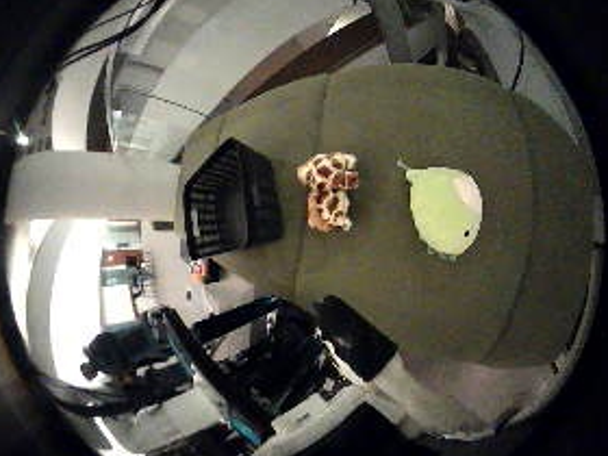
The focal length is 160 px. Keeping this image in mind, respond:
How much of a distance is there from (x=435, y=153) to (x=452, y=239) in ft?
0.66

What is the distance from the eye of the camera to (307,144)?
426mm

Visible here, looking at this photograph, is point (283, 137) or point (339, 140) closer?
point (339, 140)

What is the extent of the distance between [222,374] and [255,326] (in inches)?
18.80

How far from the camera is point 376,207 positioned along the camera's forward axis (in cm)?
33.2

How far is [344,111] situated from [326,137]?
0.285 feet

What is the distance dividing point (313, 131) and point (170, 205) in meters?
1.49

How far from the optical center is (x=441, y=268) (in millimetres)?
257

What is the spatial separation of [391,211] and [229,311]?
0.52 m

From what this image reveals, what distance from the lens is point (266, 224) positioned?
392 millimetres

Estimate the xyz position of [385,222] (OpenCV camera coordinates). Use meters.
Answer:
(0.170, -0.012, 0.322)

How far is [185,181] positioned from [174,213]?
315 mm

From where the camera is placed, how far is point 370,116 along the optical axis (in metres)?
0.33

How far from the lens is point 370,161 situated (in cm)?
33.8

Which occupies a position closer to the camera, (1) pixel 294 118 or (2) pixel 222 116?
(1) pixel 294 118

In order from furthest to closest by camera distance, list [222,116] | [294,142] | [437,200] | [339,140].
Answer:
[222,116]
[294,142]
[339,140]
[437,200]

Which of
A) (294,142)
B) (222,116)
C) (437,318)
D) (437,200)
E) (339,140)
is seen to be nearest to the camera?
(437,200)

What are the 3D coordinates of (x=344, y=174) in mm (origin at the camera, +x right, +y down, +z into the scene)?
(75, -100, 294)

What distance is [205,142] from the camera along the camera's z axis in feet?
2.56

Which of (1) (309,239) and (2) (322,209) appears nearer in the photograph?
(2) (322,209)

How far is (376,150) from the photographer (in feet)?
1.08

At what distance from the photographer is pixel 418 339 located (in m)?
0.27

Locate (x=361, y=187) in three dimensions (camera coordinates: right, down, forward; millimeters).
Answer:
(128, -90, 349)
